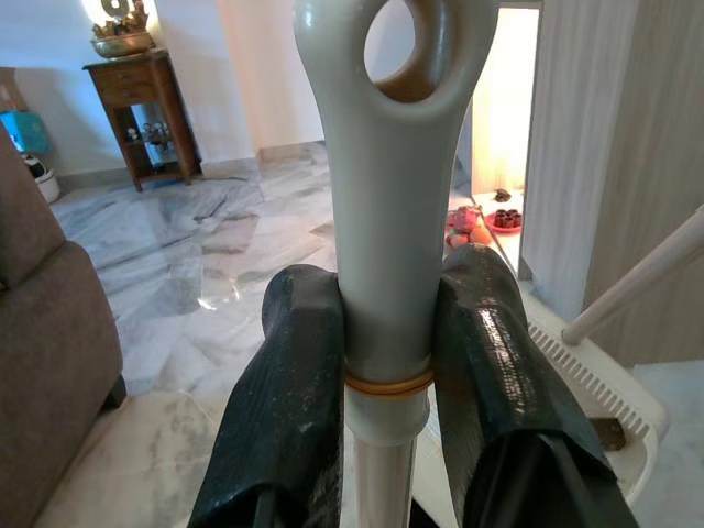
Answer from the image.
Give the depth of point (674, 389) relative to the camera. 96.6 cm
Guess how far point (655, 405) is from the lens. 42.6 cm
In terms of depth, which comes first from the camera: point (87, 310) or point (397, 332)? point (397, 332)
